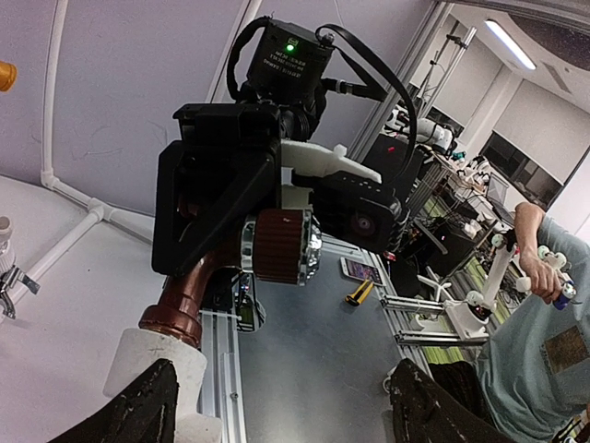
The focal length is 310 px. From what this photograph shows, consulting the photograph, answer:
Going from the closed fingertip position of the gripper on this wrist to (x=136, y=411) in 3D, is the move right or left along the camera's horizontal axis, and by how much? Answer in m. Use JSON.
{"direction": "left", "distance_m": 0.039}

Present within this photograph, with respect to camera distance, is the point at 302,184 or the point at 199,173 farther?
the point at 302,184

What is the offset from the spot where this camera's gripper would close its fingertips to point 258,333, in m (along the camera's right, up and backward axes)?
(-0.057, -0.180, -0.497)

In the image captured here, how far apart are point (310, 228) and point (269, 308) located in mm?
547

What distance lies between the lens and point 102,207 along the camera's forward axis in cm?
63.1

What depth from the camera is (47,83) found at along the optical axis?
0.482 metres

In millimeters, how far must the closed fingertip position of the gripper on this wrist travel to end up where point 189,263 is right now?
63

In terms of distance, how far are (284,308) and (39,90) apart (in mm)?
734

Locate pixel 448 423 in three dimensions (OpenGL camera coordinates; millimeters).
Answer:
(38, -48, -56)

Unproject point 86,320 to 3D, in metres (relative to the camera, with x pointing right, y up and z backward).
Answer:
(-0.349, -0.182, -0.449)

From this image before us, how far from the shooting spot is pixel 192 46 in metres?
0.527

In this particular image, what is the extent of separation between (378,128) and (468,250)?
2.268 meters

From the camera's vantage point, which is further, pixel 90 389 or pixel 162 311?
pixel 90 389

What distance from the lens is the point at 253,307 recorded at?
0.634m

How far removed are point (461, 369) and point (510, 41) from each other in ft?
14.051

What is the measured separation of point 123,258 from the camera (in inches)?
23.18

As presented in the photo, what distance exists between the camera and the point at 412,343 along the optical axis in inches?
28.75

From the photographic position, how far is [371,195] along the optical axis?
16.3 cm

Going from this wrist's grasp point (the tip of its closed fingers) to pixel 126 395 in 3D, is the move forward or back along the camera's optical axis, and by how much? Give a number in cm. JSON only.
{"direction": "back", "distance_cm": 2.7}

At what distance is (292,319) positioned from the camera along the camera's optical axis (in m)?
0.655

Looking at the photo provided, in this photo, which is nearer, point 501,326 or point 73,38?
point 73,38

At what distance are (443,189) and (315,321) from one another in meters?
3.142

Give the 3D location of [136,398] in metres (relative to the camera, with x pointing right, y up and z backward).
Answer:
(-0.039, -0.048, -0.066)

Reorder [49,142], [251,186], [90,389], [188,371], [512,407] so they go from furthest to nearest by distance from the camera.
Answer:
[512,407] > [49,142] > [90,389] > [251,186] > [188,371]

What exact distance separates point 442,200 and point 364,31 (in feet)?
10.310

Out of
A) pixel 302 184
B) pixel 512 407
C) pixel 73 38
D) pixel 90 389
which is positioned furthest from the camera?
pixel 512 407

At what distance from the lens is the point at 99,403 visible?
35.6cm
